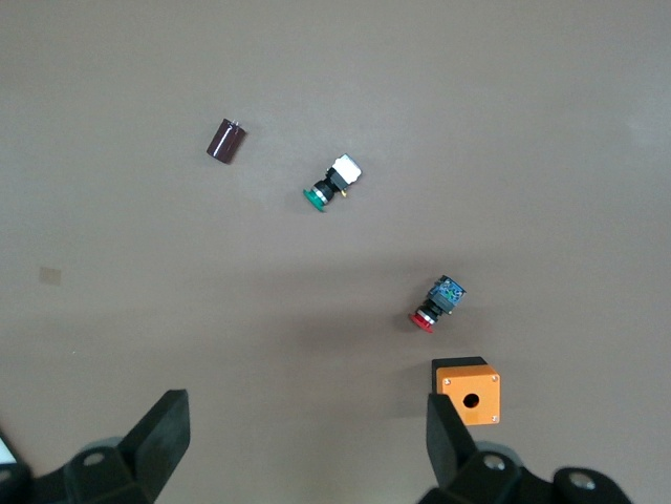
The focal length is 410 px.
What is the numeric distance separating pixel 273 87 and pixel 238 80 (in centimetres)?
4.7

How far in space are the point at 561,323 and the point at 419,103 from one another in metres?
0.378

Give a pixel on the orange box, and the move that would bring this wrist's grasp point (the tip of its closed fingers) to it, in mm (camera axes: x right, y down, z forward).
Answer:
[469, 392], offset (186, 125, 377)

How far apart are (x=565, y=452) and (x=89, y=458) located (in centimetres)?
70.8

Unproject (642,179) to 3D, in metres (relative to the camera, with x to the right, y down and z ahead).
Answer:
(0.426, -0.104, 0.562)

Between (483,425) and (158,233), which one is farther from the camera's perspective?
(483,425)

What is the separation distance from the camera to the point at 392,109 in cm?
54.5

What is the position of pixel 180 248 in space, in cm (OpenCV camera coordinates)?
(-22.1, -0.7, 56.9)

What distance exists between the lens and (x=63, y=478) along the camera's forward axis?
0.102 meters

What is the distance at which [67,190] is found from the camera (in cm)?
55.5

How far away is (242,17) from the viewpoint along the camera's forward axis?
525mm

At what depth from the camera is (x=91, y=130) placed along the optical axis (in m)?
0.544

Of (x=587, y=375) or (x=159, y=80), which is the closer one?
(x=159, y=80)

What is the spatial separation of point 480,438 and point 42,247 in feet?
2.301

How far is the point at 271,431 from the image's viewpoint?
0.612 meters

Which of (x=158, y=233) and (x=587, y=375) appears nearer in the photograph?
(x=158, y=233)

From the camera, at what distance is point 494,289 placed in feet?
1.914

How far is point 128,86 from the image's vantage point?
0.536 meters
